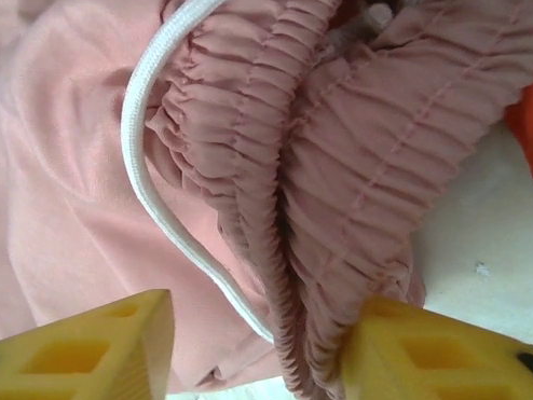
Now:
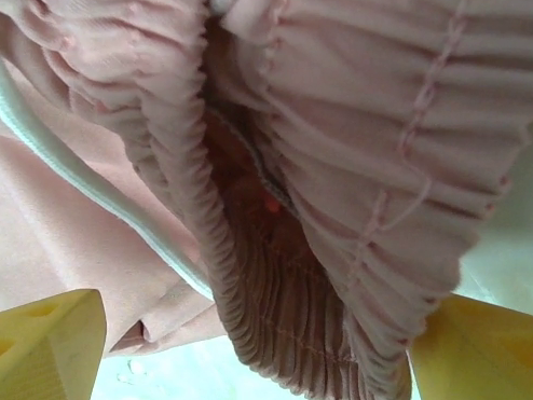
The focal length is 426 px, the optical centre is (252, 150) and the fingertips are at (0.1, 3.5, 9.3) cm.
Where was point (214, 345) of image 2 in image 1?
[273, 386]
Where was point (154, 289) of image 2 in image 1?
[228, 341]
